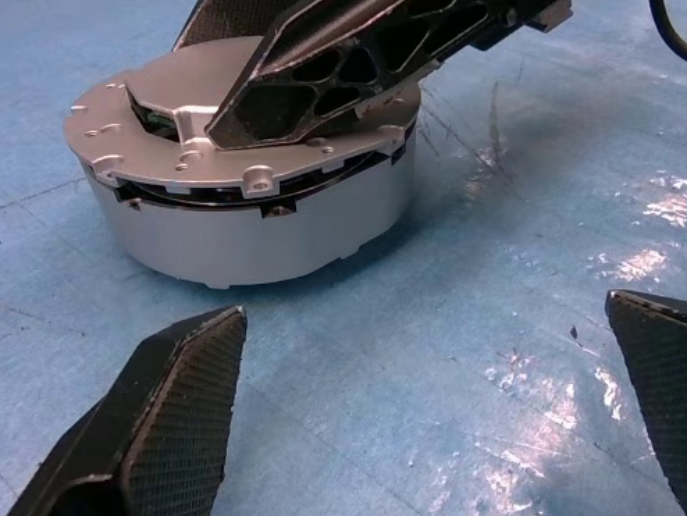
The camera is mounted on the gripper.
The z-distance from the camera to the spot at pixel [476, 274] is 6 inches.
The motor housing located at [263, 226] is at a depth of 5 inches.
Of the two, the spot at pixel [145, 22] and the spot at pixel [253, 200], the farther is the spot at pixel [145, 22].
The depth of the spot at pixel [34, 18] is 12 inches.
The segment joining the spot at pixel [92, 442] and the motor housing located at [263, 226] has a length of 3 inches.
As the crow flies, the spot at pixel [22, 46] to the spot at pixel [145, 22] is 2 inches.
